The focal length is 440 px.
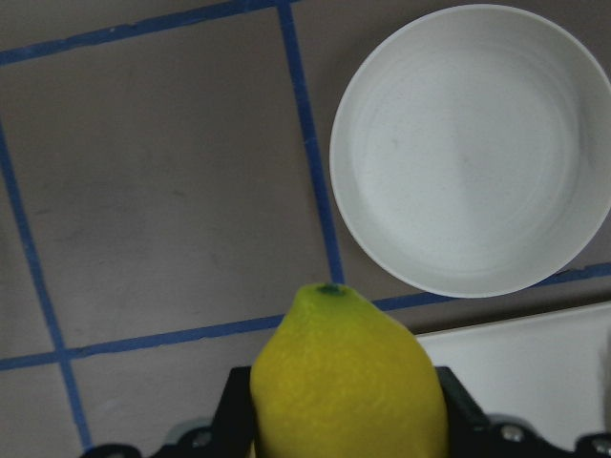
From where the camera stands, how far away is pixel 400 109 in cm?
32.0

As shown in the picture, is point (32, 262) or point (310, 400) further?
point (32, 262)

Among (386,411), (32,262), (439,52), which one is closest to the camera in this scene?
(386,411)

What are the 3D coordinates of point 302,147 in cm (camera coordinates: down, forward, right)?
(-6.1, 33.3, -0.4)

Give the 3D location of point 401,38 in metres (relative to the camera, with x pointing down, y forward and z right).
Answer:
(-0.126, 0.294, 0.062)

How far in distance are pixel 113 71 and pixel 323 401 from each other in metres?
0.304

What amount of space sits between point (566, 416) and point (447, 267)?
0.524 ft

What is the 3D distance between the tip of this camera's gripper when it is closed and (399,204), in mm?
195

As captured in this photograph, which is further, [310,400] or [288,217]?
[288,217]

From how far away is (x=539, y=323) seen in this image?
0.342 metres

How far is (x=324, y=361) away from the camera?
0.420 ft

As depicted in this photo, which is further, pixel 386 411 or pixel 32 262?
pixel 32 262

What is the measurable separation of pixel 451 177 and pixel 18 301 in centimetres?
35.8

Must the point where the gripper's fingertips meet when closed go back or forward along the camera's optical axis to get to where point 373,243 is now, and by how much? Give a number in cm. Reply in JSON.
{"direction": "forward", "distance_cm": 16.2}

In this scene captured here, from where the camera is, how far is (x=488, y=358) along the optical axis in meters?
0.349

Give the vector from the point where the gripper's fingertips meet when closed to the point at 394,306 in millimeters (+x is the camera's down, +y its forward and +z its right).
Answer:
(4, 189, 57)

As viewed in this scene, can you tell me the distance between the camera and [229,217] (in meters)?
0.344

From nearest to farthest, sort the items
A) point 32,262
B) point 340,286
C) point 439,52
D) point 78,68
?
1. point 340,286
2. point 439,52
3. point 78,68
4. point 32,262

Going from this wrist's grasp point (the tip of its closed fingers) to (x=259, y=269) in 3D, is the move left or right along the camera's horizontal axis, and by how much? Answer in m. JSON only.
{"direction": "left", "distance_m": 0.050}

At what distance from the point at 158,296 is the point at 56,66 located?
0.191m

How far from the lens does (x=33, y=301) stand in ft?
1.188

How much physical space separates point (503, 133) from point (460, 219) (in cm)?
6.9

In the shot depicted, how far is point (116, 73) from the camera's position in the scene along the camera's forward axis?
13.01 inches

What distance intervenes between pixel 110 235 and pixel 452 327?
0.280 meters

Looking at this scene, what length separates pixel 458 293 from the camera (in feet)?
1.047

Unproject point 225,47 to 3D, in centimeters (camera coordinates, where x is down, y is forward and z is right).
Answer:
(-13.3, 32.4, -6.0)

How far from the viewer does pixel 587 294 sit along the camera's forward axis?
1.114 ft
